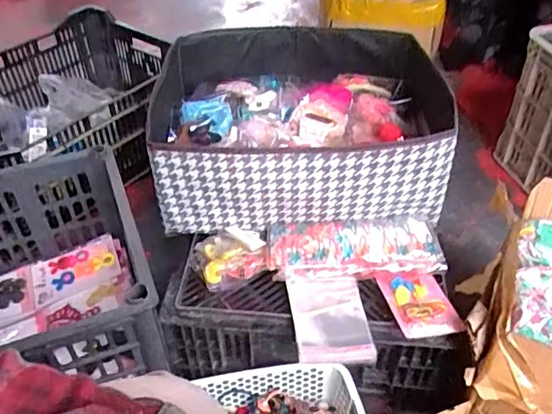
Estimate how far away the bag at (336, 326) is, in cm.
66.8
